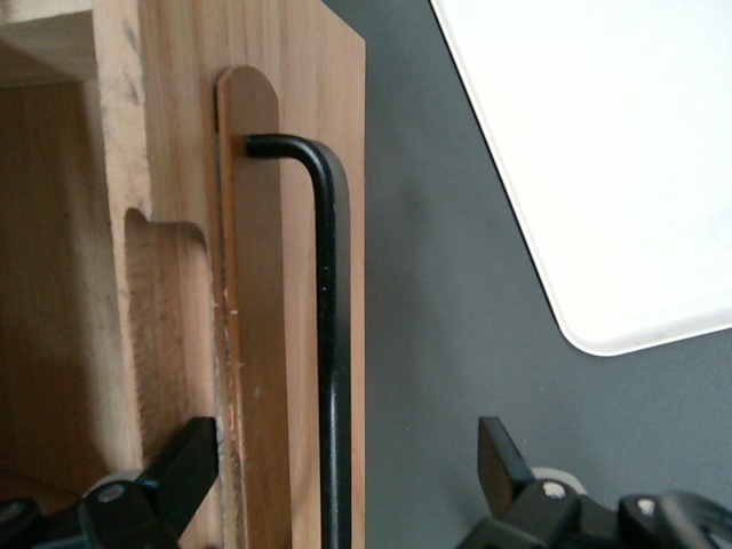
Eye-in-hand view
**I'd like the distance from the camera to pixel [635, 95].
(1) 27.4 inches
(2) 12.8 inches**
(2) 12.8 inches

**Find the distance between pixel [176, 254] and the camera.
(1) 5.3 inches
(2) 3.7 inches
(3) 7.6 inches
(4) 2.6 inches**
(1) 5.3 inches

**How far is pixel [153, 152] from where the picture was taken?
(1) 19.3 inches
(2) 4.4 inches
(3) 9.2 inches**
(2) 4.4 inches

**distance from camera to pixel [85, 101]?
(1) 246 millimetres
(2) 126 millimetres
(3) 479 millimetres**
(1) 246 millimetres

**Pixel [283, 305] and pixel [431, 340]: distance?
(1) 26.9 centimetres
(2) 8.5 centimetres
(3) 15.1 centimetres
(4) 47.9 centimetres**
(1) 26.9 centimetres

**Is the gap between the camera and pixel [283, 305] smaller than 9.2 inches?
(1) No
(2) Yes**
(2) Yes

